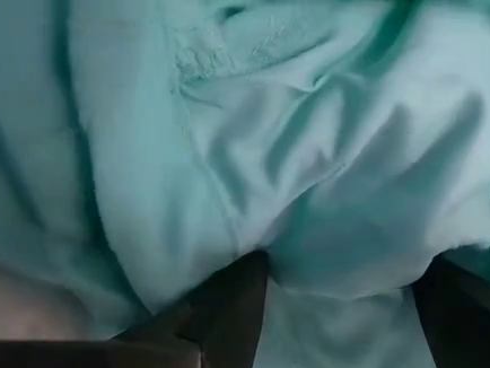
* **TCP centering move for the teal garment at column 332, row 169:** Left by 0 cm, then up by 3 cm.
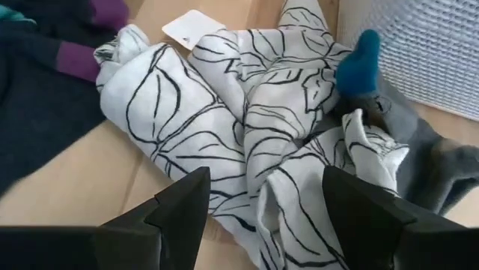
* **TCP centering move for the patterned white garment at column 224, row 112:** Left by 2 cm, then up by 2 cm.
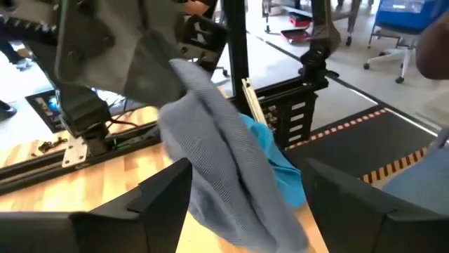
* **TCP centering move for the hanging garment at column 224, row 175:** Left by 1 cm, then down by 0 cm.
